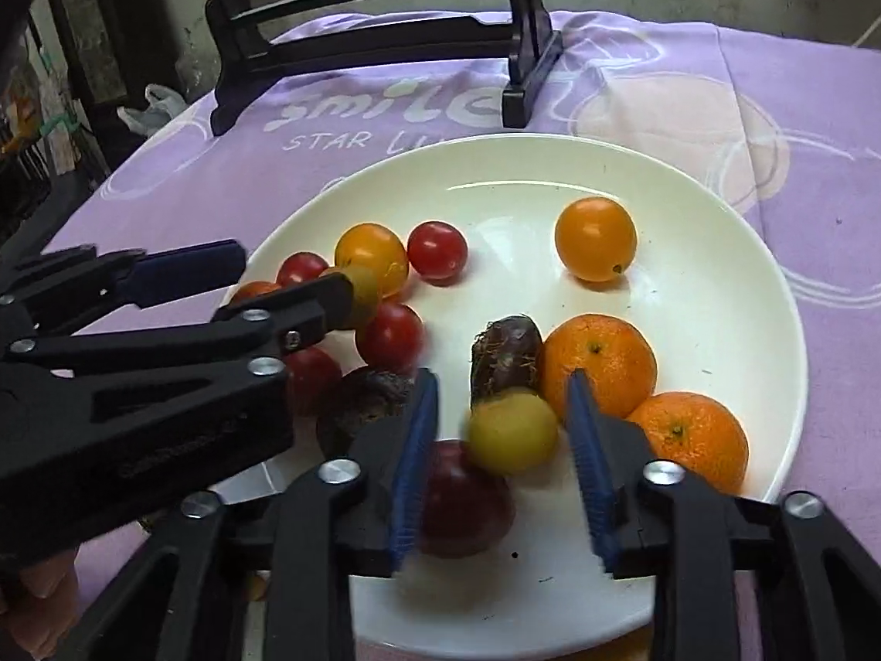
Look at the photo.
Operator: Were the wrist camera rolled upside down about its lens axis, would the orange fruit seen at (687, 428) show up to the right or left of the pale yellow fruit seen at (511, 431)?
Robot: left
Operator: Would nudging the orange fruit seen at (687, 428) rightward in the camera's view give it more room from the pale yellow fruit seen at (511, 431)?
Robot: yes
